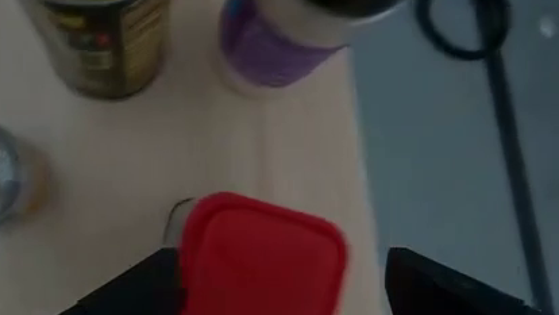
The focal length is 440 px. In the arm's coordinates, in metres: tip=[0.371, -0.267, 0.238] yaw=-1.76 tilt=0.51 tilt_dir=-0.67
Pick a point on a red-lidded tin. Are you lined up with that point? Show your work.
Red-lidded tin: pixel (253, 296)
Going straight down, the gripper lands at: (275, 259)
Gap right in the image ≈ -0.006 m
Gap up in the image ≈ -0.009 m
Image right, in the arm's axes = (cos(yaw), sin(yaw)) = (cos(-1.76), sin(-1.76)) = (-0.188, -0.982)
Image up, in the arm's axes = (-sin(yaw), cos(yaw)) = (0.982, -0.188)
Move = gap right × image right + gap up × image up = -0.006 × (-0.188, -0.982) + (-0.009) × (0.982, -0.188) = (-0.008, 0.008) m
New position = tip + move = (0.371, -0.267) + (-0.008, 0.008) = (0.363, -0.259) m
Distance to move = √((-0.008)² + 0.008²) = 0.011 m
Lined up (within 0.02 m)? 0.011 < 0.02, so yes
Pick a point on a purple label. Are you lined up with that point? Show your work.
Purple label: pixel (282, 58)
Going straight down, the gripper lands at: (275, 259)
Gap right in the image ≈ 0.011 m
Gap up in the image ≈ 0.065 m
Image right, in the arm's axes = (cos(yaw), sin(yaw)) = (cos(-1.76), sin(-1.76)) = (-0.188, -0.982)
Image up, in the arm's axes = (-sin(yaw), cos(yaw)) = (0.982, -0.188)
Move = gap right × image right + gap up × image up = 0.011 × (-0.188, -0.982) + 0.065 × (0.982, -0.188) = (0.062, -0.023) m
New position = tip + move = (0.371, -0.267) + (0.062, -0.023) = (0.433, -0.290) m
Distance to move = √(0.062² + (-0.023)²) = 0.066 m
Lined up (within 0.02 m)? 0.066 ≥ 0.02, so no
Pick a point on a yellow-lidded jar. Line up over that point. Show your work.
Yellow-lidded jar: pixel (96, 10)
Going straight down, the gripper lands at: (275, 259)
Gap right in the image ≈ -0.047 m
Gap up in the image ≈ 0.057 m
Image right, in the arm's axes = (cos(yaw), sin(yaw)) = (cos(-1.76), sin(-1.76)) = (-0.188, -0.982)
Image up, in the arm's axes = (-sin(yaw), cos(yaw)) = (0.982, -0.188)
Move = gap right × image right + gap up × image up = -0.047 × (-0.188, -0.982) + 0.057 × (0.982, -0.188) = (0.065, 0.035) m
New position = tip + move = (0.371, -0.267) + (0.065, 0.035) = (0.436, -0.232) m
Distance to move = √(0.065² + 0.035²) = 0.074 m
Lined up already (within 0.02 m)? 0.074 ≥ 0.02, so no
